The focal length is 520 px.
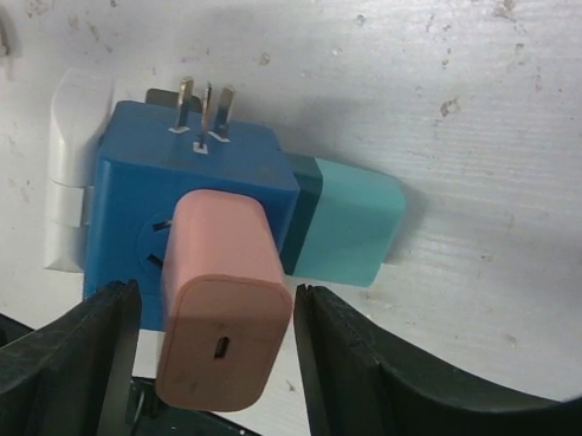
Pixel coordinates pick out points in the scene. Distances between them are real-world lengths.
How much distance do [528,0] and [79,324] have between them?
16.2 cm

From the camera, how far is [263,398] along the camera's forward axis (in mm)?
269

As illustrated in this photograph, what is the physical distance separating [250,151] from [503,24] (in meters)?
0.091

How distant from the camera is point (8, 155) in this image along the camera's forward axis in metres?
0.331

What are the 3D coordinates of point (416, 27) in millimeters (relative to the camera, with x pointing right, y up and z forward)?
(43, 66, 186)

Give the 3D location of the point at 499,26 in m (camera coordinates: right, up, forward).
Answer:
(0.066, 0.061, 0.175)

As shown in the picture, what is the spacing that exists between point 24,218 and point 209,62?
198 mm

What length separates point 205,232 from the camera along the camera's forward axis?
0.410 feet

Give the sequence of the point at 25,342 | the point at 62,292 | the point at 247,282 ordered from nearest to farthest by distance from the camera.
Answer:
the point at 25,342
the point at 247,282
the point at 62,292

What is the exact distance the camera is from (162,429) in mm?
318

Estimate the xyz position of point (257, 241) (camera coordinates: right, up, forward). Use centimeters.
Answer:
(-0.9, -0.6, 12.8)

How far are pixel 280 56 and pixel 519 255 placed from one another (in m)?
0.118

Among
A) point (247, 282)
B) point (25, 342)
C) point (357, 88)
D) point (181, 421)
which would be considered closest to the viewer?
point (25, 342)

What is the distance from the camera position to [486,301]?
0.654ft

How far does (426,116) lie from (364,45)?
0.035 metres

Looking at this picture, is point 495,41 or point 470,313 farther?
point 470,313

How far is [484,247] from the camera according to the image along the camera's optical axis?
195 millimetres

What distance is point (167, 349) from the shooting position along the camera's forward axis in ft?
0.381

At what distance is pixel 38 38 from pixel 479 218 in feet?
0.841

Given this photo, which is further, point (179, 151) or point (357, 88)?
point (357, 88)

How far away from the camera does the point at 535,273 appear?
7.43 inches

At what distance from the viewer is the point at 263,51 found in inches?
8.56

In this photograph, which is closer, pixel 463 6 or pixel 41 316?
pixel 463 6
